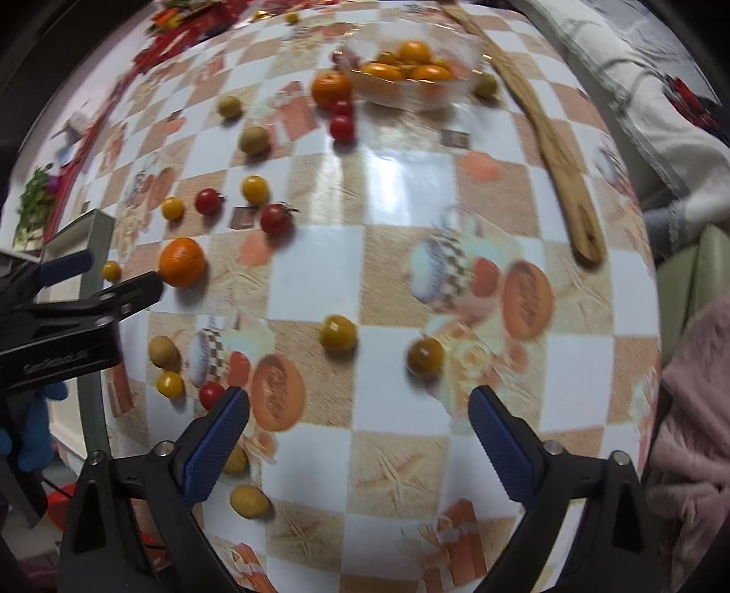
The straight-line distance between the surface at 576,427 and the surface at 315,508 is 0.194 m.
The z-distance from the camera to the surface at 331,118 is 0.181 m.
Taking depth into account, the surface at 517,267 and the surface at 534,220 are 0.042 m apart.
